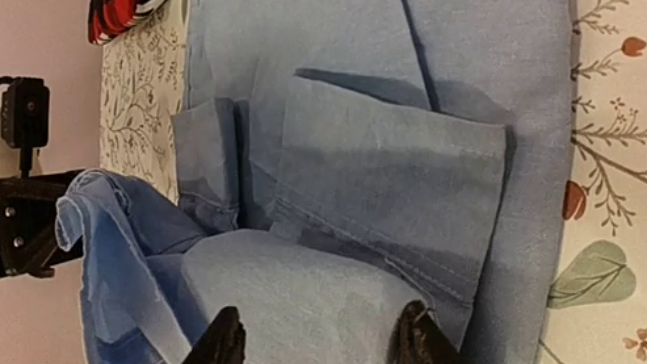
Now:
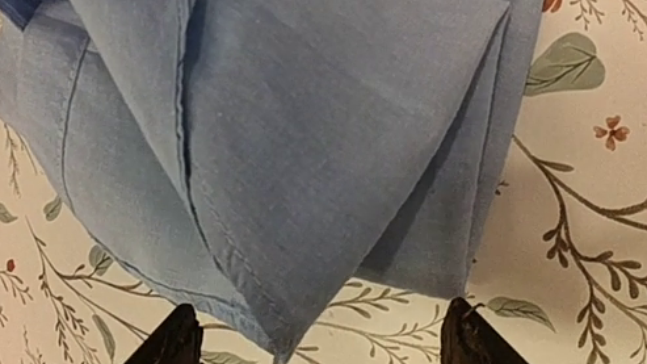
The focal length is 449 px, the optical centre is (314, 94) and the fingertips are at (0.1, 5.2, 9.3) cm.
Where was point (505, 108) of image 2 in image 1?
[524, 327]
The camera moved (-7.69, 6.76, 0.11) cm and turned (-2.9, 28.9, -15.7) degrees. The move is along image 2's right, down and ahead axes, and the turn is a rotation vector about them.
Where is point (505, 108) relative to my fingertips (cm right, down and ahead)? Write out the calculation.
Same point in image 1: (524, 327)
Lens distortion: noticeable, but triangulation still works here
With the camera's turn undone = (524, 327) rotated by (2.9, -28.9, 15.7) degrees = (224, 300)
Disparity in x = 224 - 505 = -281 px
Pixels from centre = 224 - 314 = -90 px
Depth = (focal length * move right - pixels from centre * move ahead) / disparity = (449 * (-7.69) - (-90) * 0.11) / (-281) = (-3452.81 - (-9.9)) / (-281) = -3442.91 / (-281) = 12.3 cm
Right of the camera ≈ 5.5 cm
Down from the camera ≈ 0.4 cm
From the fingertips = (right, down, depth) - fingertips = (5.5, 0.4, 12.3) - (0.1, 5.2, 9.3) = (5.4, -4.8, 3.0) cm
Is that point where the fingertips would close? no
